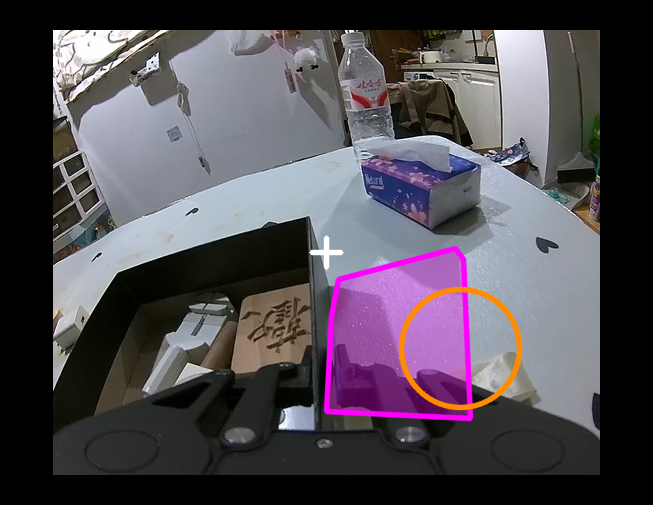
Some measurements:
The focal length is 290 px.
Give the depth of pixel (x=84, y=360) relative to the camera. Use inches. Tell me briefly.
6.1 inches from the camera.
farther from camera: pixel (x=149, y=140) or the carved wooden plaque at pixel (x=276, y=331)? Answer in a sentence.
Pixel (x=149, y=140) is further.
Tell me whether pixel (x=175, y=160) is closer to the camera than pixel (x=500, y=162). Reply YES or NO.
YES
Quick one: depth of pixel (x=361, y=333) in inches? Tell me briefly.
Depth: 7.9 inches.
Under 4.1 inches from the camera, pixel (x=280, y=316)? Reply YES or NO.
NO
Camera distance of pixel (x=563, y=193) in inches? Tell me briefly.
Close to 44.7 inches.
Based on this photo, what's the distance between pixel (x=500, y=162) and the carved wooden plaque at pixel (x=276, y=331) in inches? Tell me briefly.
Around 63.5 inches.
